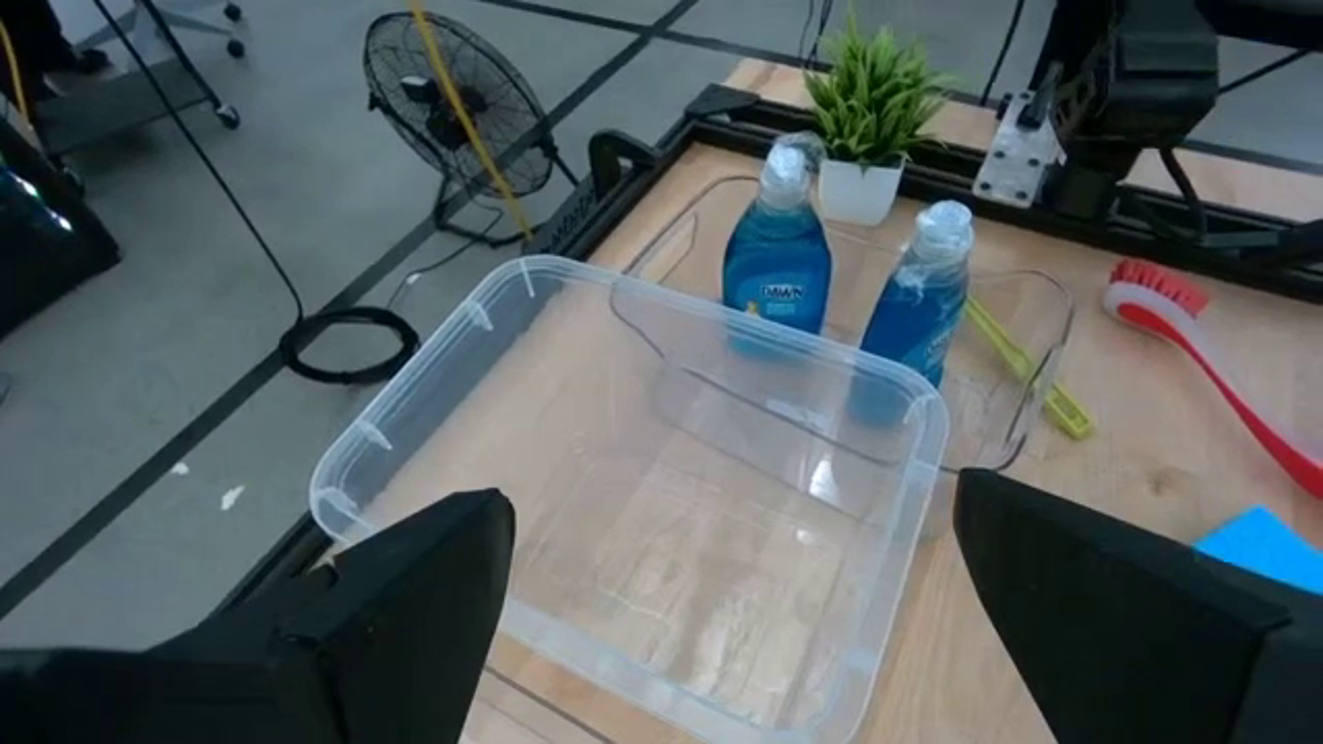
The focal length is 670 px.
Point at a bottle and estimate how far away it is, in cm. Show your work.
Location: (778, 255)
Edges: (739, 223), (825, 244)
Size in the image = √((825 - 739)² + (244 - 223)²) = 89 px
Actual size ≈ 5.8 cm
Depth = focal length · actual size / size in the image = 670 · 5.8 / 89 = 43.7 cm
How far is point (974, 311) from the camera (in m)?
0.517
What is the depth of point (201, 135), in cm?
250.2
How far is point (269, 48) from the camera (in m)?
2.916
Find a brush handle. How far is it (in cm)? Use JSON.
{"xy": [1266, 435], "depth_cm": 42.6}
